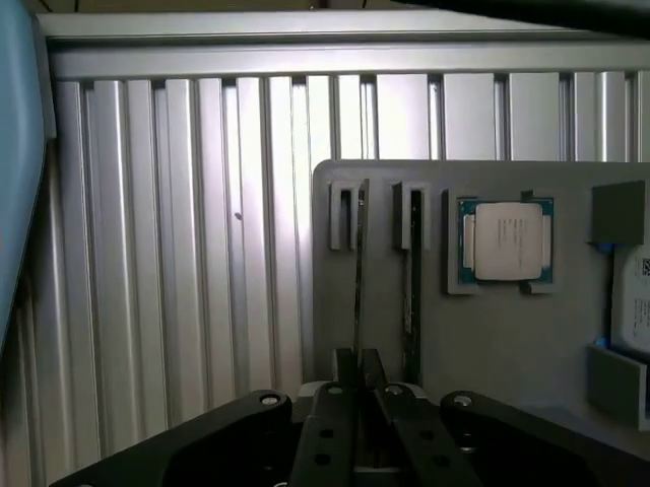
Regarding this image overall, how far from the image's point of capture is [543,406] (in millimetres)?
234

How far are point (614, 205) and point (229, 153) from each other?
8.43 inches

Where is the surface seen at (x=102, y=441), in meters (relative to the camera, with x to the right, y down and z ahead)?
(-0.131, 0.114, 0.233)

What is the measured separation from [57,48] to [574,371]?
353mm

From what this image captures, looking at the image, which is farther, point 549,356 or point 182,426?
point 549,356

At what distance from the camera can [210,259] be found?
23.3 cm

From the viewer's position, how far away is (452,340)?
0.23m

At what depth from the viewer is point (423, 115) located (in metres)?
0.23

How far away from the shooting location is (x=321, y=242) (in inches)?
8.94

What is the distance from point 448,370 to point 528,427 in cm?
14.6

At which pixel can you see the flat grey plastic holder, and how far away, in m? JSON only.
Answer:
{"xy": [486, 345], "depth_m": 0.231}

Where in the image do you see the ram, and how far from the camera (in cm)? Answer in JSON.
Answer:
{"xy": [358, 284], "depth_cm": 22.6}

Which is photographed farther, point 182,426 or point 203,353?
point 203,353

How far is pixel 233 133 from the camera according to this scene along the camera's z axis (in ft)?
0.76

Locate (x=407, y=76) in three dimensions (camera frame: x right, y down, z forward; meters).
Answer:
(0.049, -0.100, 0.233)

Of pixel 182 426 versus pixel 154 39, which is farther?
pixel 154 39

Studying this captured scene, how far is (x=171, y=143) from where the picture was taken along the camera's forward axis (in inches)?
9.02

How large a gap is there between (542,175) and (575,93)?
57 millimetres

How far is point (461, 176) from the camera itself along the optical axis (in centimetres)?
22.8
